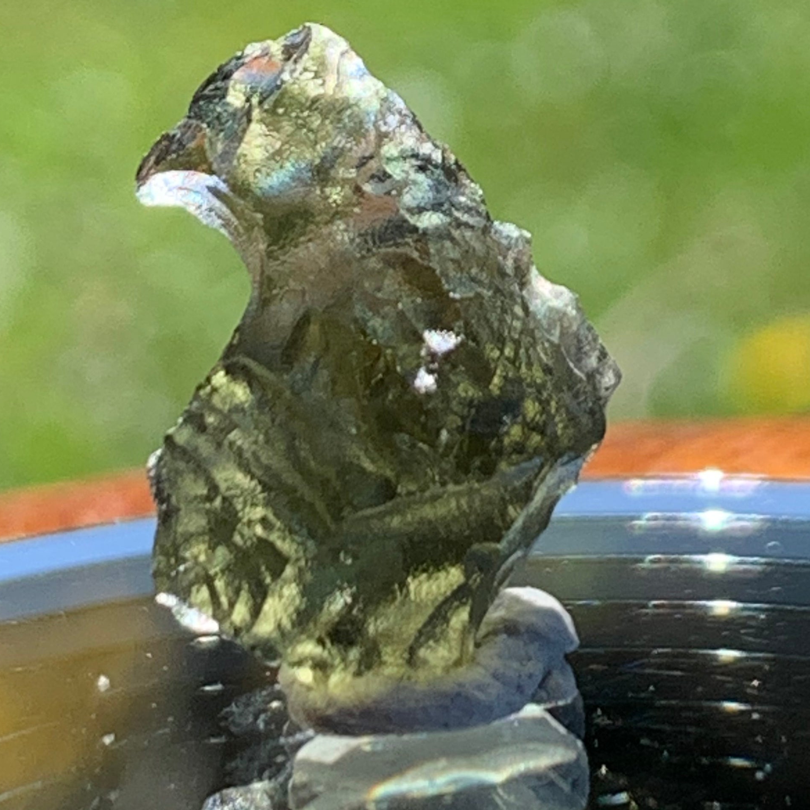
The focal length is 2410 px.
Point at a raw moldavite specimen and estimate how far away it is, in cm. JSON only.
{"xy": [361, 386], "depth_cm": 6.5}
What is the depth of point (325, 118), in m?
0.064
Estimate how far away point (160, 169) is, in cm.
6.5
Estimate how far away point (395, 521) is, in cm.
6.5
